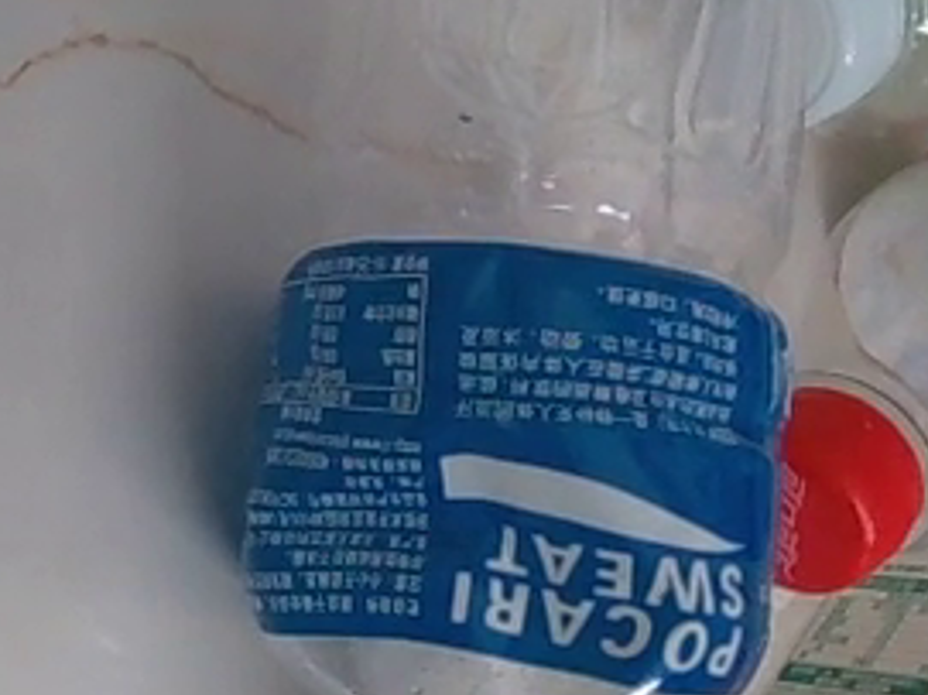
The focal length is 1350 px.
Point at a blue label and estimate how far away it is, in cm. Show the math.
Location: (515, 436)
Edge pixels: (260, 419), (775, 495)
Size in the image = √((775 - 260)² + (495 - 419)²) = 521 px
Real size ≈ 6.0 cm
Distance from the camera = focal length · real size / size in the image = 1350 · 6.0 / 521 = 15.5 cm
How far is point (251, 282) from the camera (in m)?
0.187
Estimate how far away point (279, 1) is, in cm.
19.1
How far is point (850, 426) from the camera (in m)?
0.202
